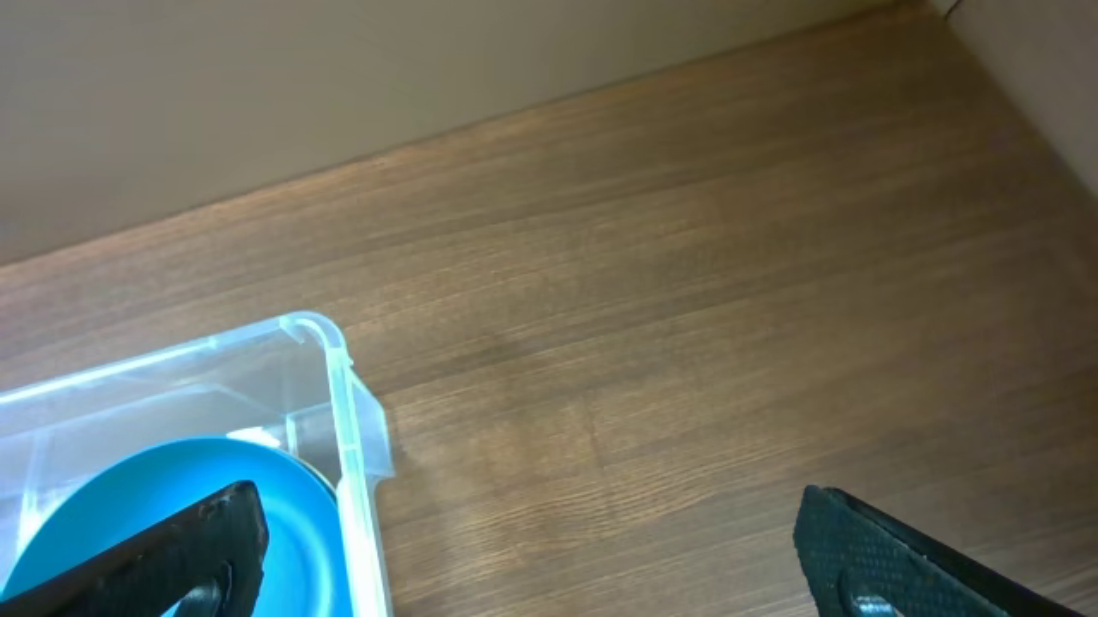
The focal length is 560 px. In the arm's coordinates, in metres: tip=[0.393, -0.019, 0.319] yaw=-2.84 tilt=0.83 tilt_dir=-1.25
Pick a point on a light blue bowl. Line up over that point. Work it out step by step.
Light blue bowl: at (180, 470)
Spot straight below the gripper: (554, 533)
Error right in the picture ≈ -0.249 m
Error up in the picture ≈ 0.035 m
Picture right, in the arm's axes = (cos(yaw), sin(yaw)) = (cos(-2.84), sin(-2.84)) = (-0.955, -0.297)
Picture up, in the arm's axes = (-sin(yaw), cos(yaw)) = (0.297, -0.955)
Move = error right × picture right + error up × picture up = -0.249 × (-0.955, -0.297) + 0.035 × (0.297, -0.955) = (0.248, 0.041) m
New position = tip + move = (0.393, -0.019) + (0.248, 0.041) = (0.641, 0.022) m
Length of the move = √(0.248² + 0.041²) = 0.251 m
Lined up already (within 0.02 m)? 0.251 ≥ 0.02, so no
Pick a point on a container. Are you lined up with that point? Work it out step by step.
Container: at (258, 384)
Spot straight below the gripper: (554, 533)
Error right in the picture ≈ -0.198 m
Error up in the picture ≈ 0.090 m
Picture right, in the arm's axes = (cos(yaw), sin(yaw)) = (cos(-2.84), sin(-2.84)) = (-0.955, -0.297)
Picture up, in the arm's axes = (-sin(yaw), cos(yaw)) = (0.297, -0.955)
Move = error right × picture right + error up × picture up = -0.198 × (-0.955, -0.297) + 0.090 × (0.297, -0.955) = (0.216, -0.027) m
New position = tip + move = (0.393, -0.019) + (0.216, -0.027) = (0.609, -0.046) m
Length of the move = √(0.216² + (-0.027)²) = 0.218 m
Lined up (within 0.02 m)? 0.218 ≥ 0.02, so no
